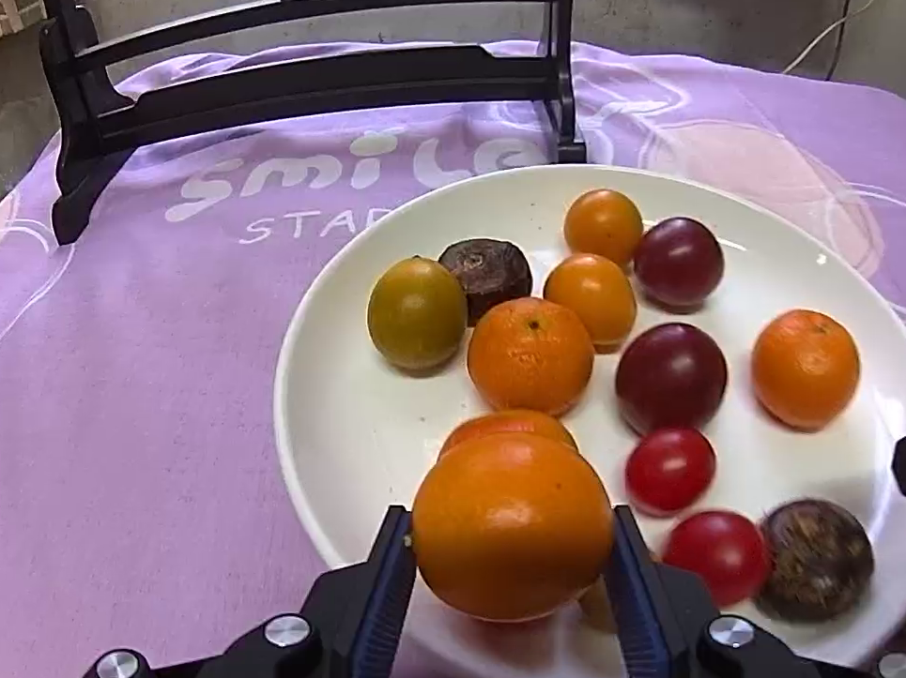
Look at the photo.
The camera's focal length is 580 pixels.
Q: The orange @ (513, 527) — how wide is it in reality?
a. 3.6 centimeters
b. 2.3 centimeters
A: a. 3.6 centimeters
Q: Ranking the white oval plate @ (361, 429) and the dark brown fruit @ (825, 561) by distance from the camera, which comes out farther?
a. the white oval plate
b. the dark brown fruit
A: a. the white oval plate
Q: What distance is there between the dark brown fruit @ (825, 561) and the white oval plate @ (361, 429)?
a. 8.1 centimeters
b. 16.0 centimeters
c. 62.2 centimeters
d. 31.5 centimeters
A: b. 16.0 centimeters
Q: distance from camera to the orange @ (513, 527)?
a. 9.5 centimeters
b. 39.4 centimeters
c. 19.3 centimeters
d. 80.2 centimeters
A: a. 9.5 centimeters
